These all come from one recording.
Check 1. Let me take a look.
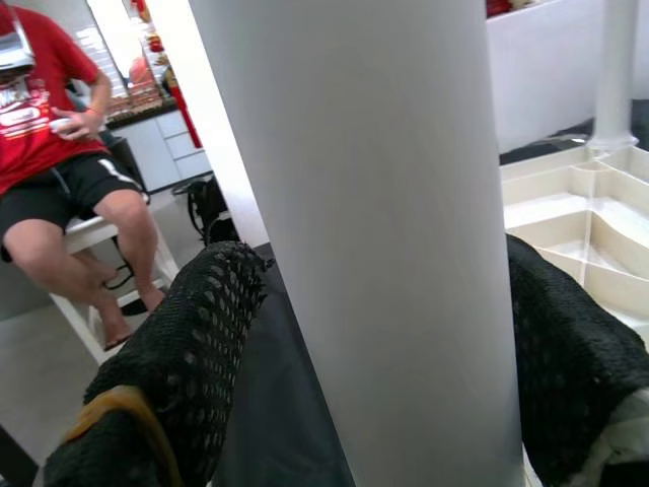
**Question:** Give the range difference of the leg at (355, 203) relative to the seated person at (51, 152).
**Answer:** Looks like -1.055 metres.

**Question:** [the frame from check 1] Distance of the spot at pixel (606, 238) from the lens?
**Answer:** 0.402 metres, roughly.

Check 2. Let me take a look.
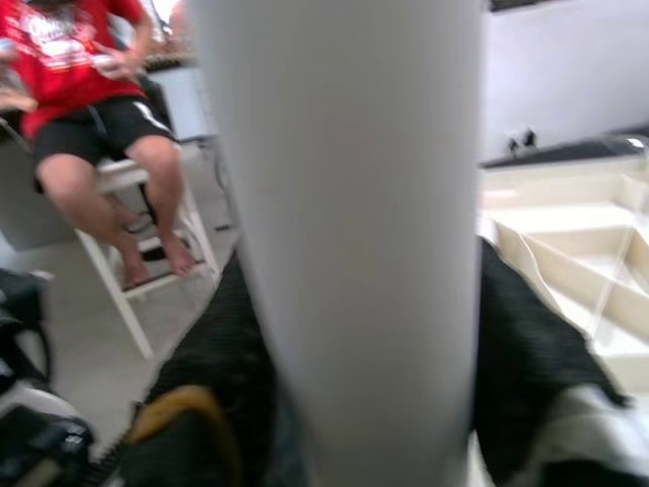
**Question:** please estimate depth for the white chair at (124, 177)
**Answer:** 1.097 metres, roughly.

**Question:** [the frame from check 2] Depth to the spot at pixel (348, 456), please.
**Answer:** The spot at pixel (348, 456) sits about 0.063 metres away.

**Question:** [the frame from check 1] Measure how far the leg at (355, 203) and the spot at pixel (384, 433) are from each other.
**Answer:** Close to 0.038 metres.

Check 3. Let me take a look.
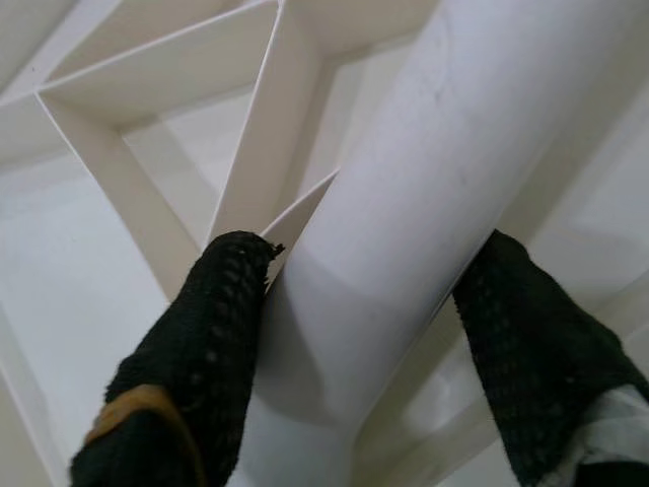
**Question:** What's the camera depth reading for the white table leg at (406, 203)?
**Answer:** Roughly 0.073 metres.

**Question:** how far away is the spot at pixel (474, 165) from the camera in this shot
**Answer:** I'd estimate 0.071 metres.

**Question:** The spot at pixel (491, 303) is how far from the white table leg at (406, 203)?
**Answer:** Around 0.023 metres.

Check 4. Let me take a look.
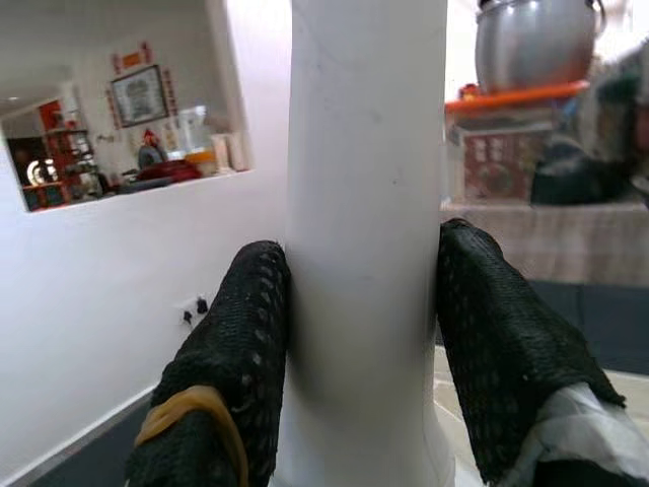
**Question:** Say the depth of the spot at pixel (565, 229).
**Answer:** Roughly 0.889 metres from the viewpoint.

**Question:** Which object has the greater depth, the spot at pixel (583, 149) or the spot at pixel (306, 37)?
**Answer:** It would be the spot at pixel (583, 149).

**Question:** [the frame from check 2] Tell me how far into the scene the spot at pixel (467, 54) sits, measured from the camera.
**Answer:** Maybe 0.054 metres.

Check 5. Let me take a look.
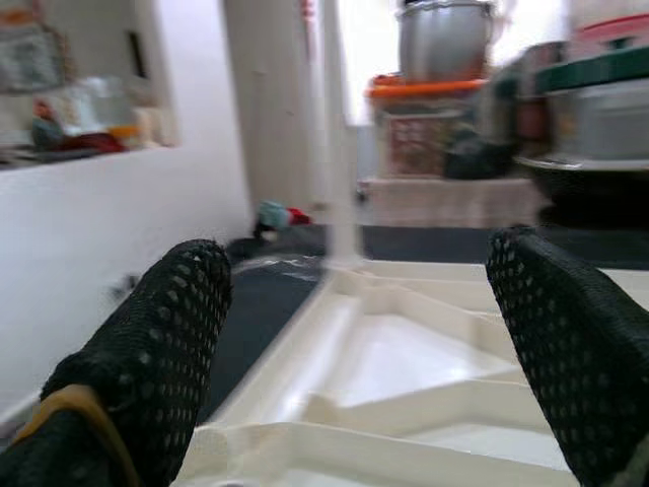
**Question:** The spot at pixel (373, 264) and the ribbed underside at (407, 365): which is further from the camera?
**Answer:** It would be the spot at pixel (373, 264).

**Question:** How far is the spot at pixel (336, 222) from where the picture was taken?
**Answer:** Maybe 0.492 metres.

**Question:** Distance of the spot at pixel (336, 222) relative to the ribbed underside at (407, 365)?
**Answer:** Just about 0.197 metres.

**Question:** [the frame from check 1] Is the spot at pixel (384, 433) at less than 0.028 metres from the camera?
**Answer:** nope

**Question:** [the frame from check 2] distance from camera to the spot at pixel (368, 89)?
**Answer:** Maybe 0.051 metres.

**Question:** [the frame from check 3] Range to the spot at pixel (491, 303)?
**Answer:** Depth: 0.071 metres.

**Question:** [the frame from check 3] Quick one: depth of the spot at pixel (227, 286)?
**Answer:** It's roughly 0.073 metres from the lens.

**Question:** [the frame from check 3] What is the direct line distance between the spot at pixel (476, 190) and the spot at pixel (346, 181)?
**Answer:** My estimate is 0.024 metres.

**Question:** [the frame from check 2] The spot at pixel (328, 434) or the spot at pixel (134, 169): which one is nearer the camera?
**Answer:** The spot at pixel (328, 434) sits closer.

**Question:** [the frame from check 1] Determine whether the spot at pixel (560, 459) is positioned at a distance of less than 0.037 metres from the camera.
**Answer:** nope

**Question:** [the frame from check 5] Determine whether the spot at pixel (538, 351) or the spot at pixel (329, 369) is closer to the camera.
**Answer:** The spot at pixel (538, 351) is closer.

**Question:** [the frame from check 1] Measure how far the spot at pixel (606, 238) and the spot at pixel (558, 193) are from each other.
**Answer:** Around 0.095 metres, point to point.

